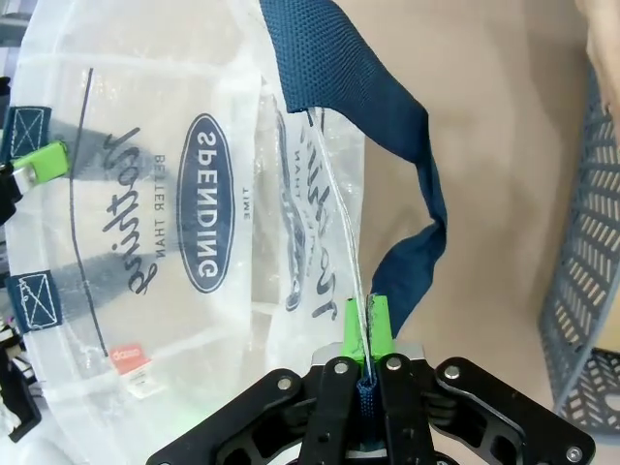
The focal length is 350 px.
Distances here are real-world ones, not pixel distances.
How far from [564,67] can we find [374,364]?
324 millimetres

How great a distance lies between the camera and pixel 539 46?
0.806 ft

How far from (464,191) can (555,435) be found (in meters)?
0.26

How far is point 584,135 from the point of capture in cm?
23.4

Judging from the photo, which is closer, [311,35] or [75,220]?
[311,35]

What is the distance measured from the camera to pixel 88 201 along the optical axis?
0.733ft

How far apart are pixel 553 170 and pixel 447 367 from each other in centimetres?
26.0

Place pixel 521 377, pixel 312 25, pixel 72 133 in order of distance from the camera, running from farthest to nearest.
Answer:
pixel 521 377, pixel 72 133, pixel 312 25

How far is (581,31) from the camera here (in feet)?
0.74

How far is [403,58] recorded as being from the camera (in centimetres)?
28.9

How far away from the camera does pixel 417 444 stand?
67 mm

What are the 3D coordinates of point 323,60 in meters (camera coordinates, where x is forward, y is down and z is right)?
(0.106, -0.059, 0.003)

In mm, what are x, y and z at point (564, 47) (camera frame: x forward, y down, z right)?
(237, -182, 236)

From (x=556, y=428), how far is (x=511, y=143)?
0.27 metres

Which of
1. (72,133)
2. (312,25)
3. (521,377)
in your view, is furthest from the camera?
(521,377)

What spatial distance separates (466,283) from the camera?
0.30 meters

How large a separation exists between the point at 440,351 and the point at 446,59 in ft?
0.90

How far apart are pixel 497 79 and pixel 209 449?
0.33 meters

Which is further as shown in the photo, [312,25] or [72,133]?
[72,133]

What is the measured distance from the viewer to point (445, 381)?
0.09m

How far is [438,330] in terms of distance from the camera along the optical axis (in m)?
0.31

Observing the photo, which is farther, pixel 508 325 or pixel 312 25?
pixel 508 325

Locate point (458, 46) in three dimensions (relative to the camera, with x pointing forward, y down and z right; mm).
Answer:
(272, -177, 132)
